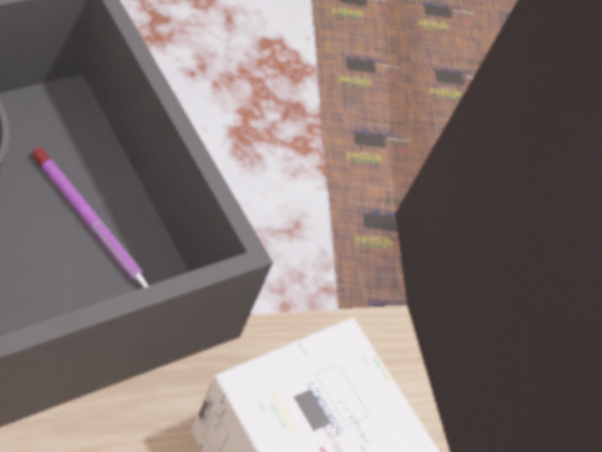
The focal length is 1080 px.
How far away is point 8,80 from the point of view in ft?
1.988

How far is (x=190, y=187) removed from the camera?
54.3cm

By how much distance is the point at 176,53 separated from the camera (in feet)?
2.193

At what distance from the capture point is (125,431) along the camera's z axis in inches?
20.56

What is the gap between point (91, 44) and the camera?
60.8cm

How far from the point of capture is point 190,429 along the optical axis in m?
0.532

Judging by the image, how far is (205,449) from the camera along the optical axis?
522 millimetres
